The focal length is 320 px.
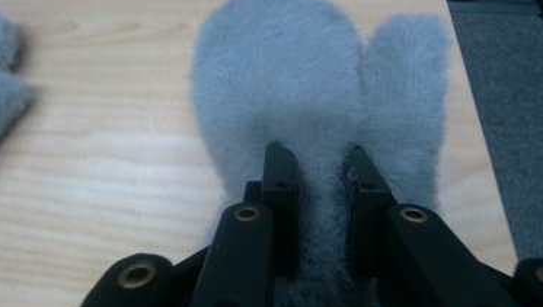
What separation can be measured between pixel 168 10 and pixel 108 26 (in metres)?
0.04

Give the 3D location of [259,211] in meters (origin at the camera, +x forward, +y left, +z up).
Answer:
(0.073, 0.003, -0.013)

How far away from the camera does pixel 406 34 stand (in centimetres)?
16.4

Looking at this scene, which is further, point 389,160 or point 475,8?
point 475,8

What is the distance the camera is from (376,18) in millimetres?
222

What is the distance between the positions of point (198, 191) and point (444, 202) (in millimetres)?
124

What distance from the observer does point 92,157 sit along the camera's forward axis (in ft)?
0.59

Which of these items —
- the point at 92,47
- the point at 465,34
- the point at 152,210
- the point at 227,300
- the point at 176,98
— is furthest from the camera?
the point at 465,34

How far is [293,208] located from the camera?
0.08 metres

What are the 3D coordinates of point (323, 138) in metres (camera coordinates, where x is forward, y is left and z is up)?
(0.109, -0.018, 0.005)

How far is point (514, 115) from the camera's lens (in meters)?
0.90

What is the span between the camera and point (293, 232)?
7.8 cm

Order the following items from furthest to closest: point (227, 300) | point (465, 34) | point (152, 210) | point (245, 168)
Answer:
1. point (465, 34)
2. point (152, 210)
3. point (245, 168)
4. point (227, 300)

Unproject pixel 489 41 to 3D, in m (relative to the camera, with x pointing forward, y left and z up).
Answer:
(1.040, -0.740, 0.380)

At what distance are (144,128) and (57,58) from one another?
0.10m

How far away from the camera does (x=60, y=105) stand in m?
0.20

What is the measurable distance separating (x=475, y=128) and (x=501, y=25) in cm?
121.6

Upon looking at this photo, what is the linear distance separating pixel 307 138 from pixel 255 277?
0.203 ft

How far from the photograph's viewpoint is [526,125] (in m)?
0.88

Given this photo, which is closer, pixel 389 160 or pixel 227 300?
pixel 227 300

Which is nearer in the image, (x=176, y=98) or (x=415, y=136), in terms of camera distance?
(x=415, y=136)

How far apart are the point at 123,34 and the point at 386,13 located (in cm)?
19.1

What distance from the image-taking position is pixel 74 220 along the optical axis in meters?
0.16
